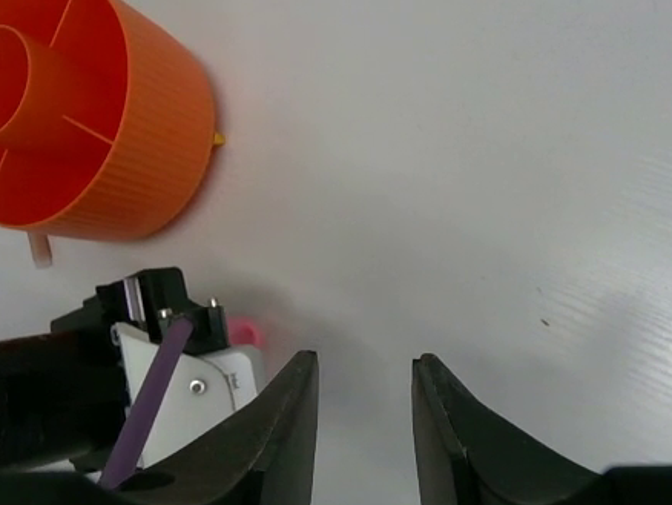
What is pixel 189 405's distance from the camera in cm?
21.5

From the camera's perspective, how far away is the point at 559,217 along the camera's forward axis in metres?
0.313

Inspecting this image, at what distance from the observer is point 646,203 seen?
0.968ft

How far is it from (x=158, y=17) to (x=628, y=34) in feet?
1.041

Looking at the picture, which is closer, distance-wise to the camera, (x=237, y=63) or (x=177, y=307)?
(x=177, y=307)

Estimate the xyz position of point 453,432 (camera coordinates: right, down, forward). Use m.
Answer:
(0.018, 0.027, 0.090)

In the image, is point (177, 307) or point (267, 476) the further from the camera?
point (177, 307)

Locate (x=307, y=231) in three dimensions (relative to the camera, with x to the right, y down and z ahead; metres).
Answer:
(-0.017, -0.013, 0.375)

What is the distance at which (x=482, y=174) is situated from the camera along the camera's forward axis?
13.10 inches

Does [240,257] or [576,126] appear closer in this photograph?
[576,126]

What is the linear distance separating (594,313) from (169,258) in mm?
272

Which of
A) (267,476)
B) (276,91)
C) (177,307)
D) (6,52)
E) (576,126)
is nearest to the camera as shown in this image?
(267,476)

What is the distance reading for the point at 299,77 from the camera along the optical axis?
0.391m

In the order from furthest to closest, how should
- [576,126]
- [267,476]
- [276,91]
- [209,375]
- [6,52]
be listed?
1. [276,91]
2. [6,52]
3. [576,126]
4. [209,375]
5. [267,476]

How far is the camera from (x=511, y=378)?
312 mm

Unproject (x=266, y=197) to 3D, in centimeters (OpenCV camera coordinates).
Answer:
(-4.4, -3.5, 39.1)

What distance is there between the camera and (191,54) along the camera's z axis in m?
0.433

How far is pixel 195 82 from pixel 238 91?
0.039 metres

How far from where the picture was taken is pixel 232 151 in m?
0.406

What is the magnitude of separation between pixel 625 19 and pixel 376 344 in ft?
0.723

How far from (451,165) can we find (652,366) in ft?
0.491

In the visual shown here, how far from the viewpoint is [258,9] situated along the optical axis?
1.350ft

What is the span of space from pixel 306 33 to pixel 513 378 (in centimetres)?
24.9
